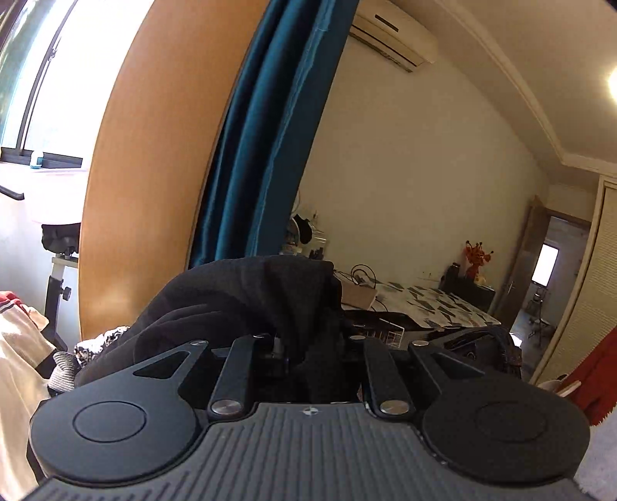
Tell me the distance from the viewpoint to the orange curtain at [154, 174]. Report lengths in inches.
23.7 in
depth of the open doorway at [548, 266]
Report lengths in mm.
2988 mm
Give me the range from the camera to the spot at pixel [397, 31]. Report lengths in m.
1.168 m
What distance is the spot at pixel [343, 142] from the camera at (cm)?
140.0 cm
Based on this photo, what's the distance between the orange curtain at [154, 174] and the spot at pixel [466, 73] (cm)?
215.6 cm
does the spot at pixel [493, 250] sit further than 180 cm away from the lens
Yep
